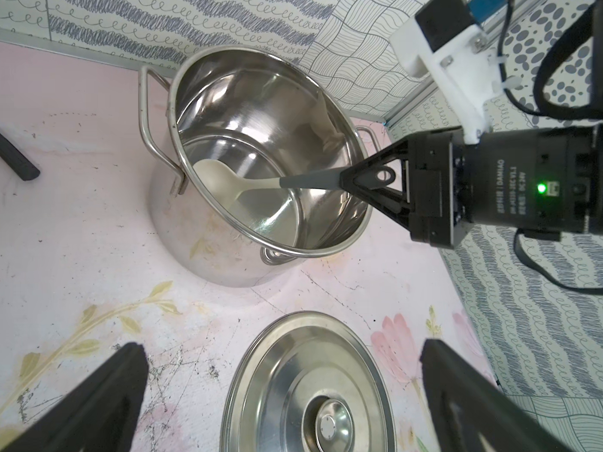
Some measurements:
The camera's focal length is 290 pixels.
Query: From the jaws, how far left or right is the spoon?
Result: 0.035 meters right
Query: what sideways move puts the gripper in line with the black grip at pixel column 4, row 148?
Result: 0.312 meters left
Query: How far should the hand move laterally to line up with the steel pot at pixel column 247, row 116?
Result: 0.058 meters left
